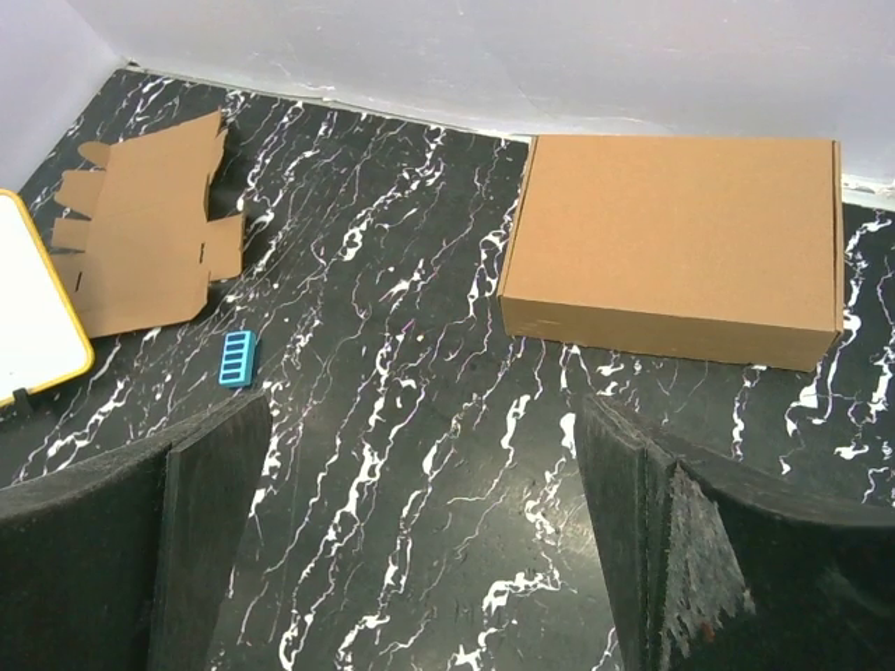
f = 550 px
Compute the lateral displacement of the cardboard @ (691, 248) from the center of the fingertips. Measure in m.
right 0.213m

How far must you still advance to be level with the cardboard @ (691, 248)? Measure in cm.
about 26.1cm

